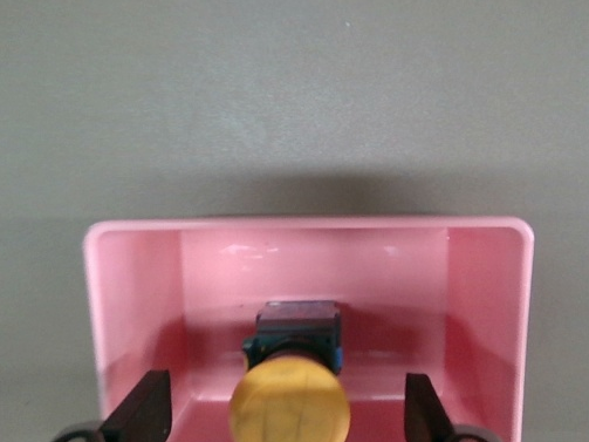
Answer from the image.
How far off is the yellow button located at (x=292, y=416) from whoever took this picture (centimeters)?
14.0
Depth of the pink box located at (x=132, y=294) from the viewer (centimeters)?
17.1
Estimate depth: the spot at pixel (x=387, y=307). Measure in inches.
8.6
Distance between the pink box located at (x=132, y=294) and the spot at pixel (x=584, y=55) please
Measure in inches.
8.7
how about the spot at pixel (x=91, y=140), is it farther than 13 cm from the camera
yes
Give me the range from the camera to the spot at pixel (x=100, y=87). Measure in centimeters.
21.4
